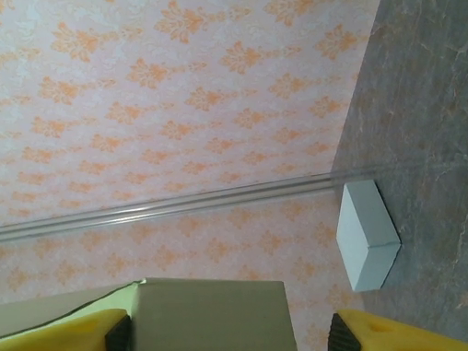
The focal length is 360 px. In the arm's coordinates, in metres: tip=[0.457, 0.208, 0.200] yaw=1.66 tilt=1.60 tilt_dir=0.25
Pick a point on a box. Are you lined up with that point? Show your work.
Box: at (208, 348)
Where the gripper would land if lowered vertically: (240, 323)
Error right in the image: about -0.003 m
Error up in the image: about 0.008 m (as if seen from straight overhead; perspective puts the point's pixel below the landing spot)
Image right, in the arm's axes = (cos(yaw), sin(yaw)) = (cos(1.66), sin(1.66)) = (-0.089, 0.996)
Image up, in the arm's axes = (-sin(yaw), cos(yaw)) = (-0.996, -0.089)
Move = error right * image right + error up * image up = -0.003 * (-0.089, 0.996) + 0.008 * (-0.996, -0.089) = (-0.008, -0.004) m
New position = tip + move = (0.457, 0.208) + (-0.008, -0.004) = (0.449, 0.204) m
Length of the move = sqrt((-0.008)^2 + (-0.004)^2) = 0.009 m
Lined up (within 0.02 m)? 0.009 < 0.02, so yes
